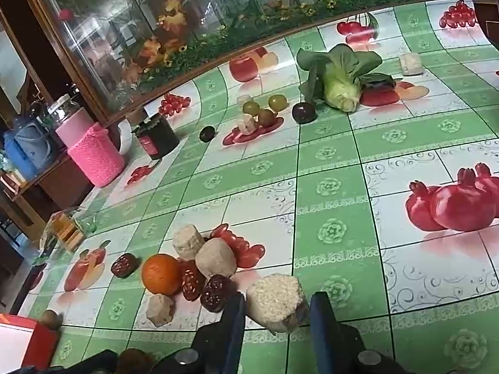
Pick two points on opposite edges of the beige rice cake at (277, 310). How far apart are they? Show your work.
Real size ~ 2.6 cm
Endpoints: (274, 274), (279, 333)
Size in pixels = sqrt((279 - 274)**2 + (333 - 274)**2) = 59 px
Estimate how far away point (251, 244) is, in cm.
22.6
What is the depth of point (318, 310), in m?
0.105
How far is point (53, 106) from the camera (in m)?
0.375
